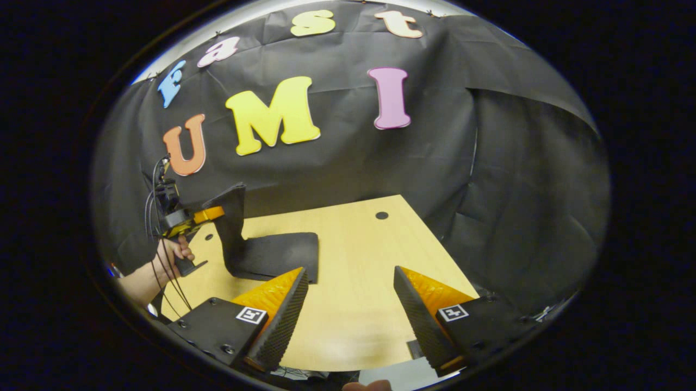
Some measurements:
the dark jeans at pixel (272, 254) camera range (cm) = 50.3
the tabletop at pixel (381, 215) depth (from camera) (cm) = 66.6
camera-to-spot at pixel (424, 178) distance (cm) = 75.2
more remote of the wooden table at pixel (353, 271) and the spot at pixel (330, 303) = wooden table at pixel (353, 271)
